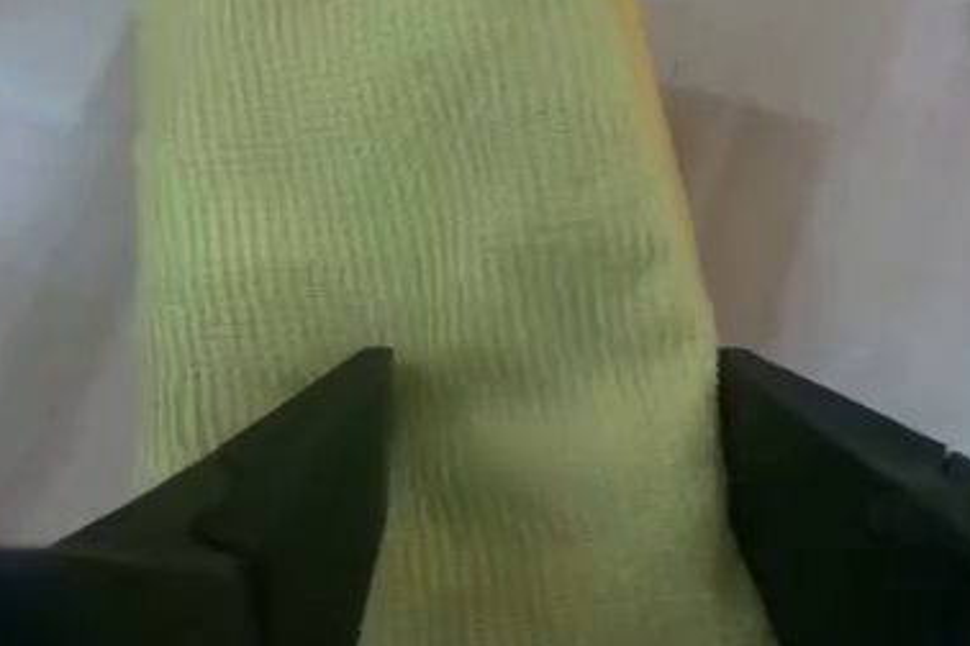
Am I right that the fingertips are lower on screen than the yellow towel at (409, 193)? Yes.
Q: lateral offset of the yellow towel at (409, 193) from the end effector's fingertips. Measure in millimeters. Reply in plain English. Lining my fingers up with the yellow towel at (409, 193) takes a sideways move of 19mm left.
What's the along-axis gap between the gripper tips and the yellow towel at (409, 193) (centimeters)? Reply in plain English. The remaining forward travel before the fingers are even with the yellow towel at (409, 193) is 1.3cm.
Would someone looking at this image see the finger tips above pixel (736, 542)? Yes.
